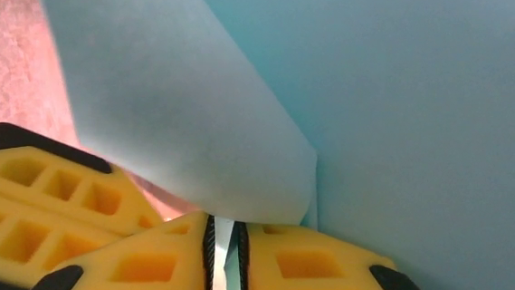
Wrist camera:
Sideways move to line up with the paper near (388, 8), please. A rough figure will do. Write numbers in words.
thirty-one millimetres right
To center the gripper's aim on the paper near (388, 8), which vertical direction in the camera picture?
up
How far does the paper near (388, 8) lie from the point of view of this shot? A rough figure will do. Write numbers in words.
sixty-eight millimetres
